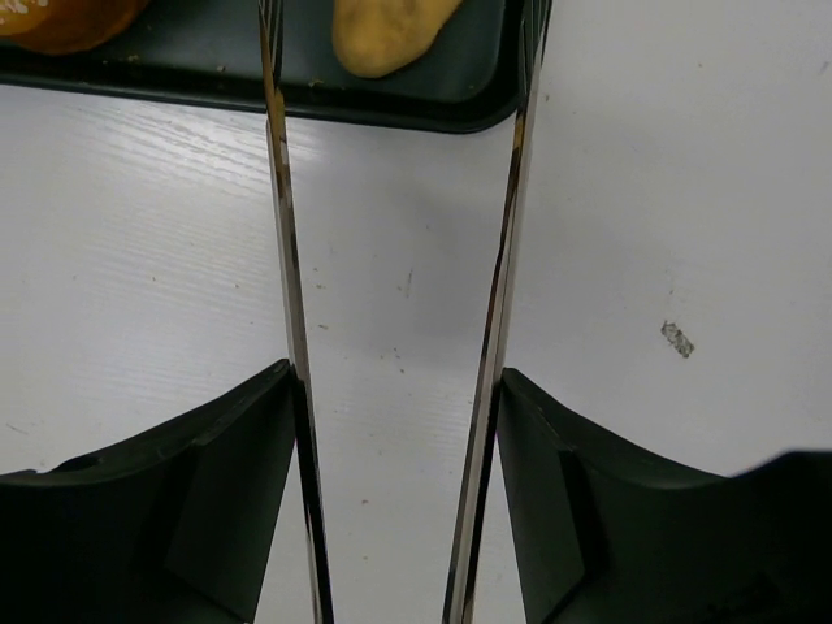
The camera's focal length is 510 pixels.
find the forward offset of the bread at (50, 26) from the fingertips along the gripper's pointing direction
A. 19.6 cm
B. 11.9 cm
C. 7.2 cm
B.
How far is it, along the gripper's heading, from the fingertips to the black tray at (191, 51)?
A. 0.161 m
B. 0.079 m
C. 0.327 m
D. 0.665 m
A.
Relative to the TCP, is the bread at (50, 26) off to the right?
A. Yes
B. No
B.
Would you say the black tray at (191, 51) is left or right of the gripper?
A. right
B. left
B.
